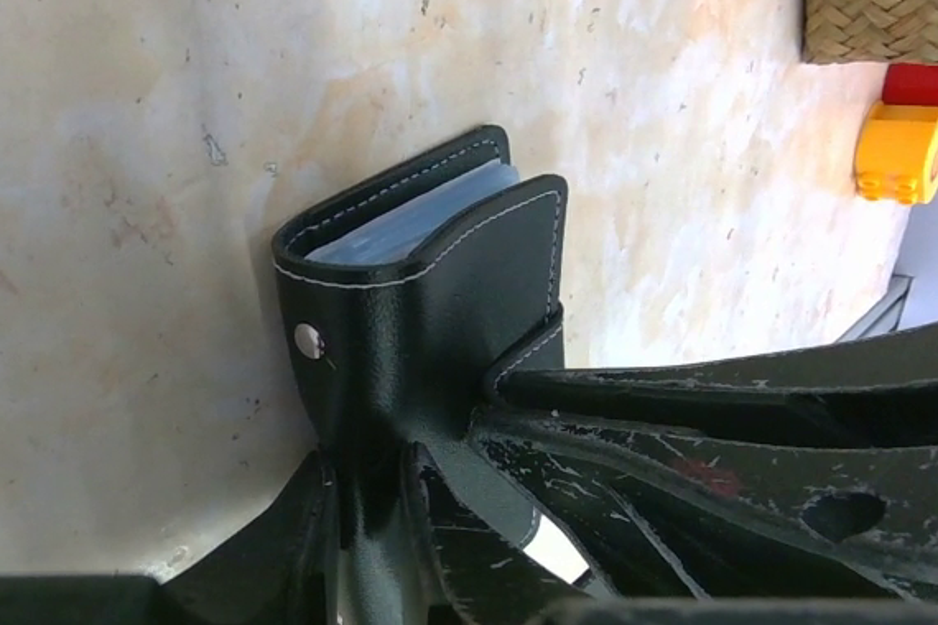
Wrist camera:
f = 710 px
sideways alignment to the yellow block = right: 277 mm
